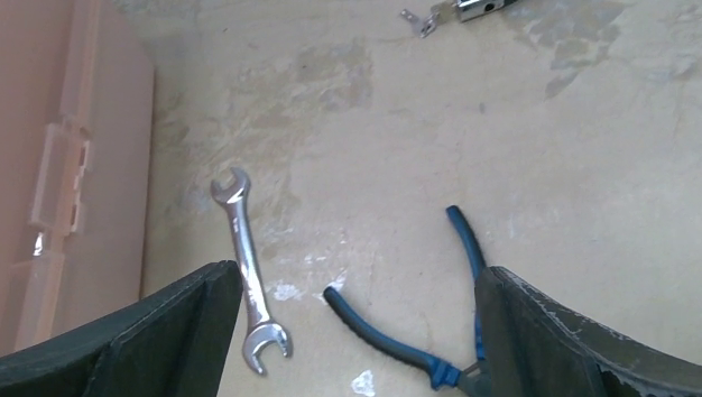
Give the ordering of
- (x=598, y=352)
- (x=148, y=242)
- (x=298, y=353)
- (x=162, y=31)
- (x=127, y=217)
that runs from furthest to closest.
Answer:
(x=162, y=31) → (x=148, y=242) → (x=127, y=217) → (x=298, y=353) → (x=598, y=352)

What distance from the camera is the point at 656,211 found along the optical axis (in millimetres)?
327

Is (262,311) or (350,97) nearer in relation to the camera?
(262,311)

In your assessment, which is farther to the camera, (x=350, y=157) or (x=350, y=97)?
(x=350, y=97)

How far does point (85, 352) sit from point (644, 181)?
0.365 metres

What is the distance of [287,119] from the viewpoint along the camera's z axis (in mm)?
439

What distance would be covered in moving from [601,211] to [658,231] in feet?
0.129

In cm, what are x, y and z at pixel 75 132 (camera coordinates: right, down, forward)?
(-18.8, -4.5, 34.0)

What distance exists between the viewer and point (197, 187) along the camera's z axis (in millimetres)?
432

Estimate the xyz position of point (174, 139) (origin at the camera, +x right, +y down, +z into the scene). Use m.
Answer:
(-0.165, -0.055, 0.461)

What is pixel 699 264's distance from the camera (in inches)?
12.05

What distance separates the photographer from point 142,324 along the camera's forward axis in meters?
0.095

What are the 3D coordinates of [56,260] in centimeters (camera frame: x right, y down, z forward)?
(-17.8, 3.8, 30.2)

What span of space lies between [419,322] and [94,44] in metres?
0.325

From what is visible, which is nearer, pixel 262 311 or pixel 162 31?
pixel 262 311

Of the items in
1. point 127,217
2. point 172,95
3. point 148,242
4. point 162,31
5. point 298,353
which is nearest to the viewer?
point 298,353

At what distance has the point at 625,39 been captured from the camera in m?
0.387

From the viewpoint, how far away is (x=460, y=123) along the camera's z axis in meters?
0.394

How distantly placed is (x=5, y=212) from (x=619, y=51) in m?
0.452

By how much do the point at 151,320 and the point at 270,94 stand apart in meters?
0.380

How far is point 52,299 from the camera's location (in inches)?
11.57

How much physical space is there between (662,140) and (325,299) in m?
0.278

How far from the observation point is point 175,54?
51.0 cm
